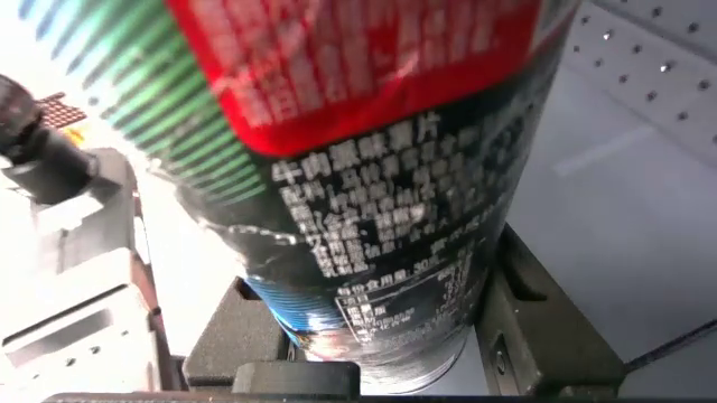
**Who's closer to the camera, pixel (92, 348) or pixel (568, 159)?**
Pixel (568, 159).

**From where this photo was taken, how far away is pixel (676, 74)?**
241mm or so.

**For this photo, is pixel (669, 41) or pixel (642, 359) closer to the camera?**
Pixel (642, 359) is closest.

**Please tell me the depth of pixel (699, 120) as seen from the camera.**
238mm.

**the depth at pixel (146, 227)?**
The camera is 496mm from pixel (146, 227).

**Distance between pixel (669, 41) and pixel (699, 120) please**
I'd say 55mm.

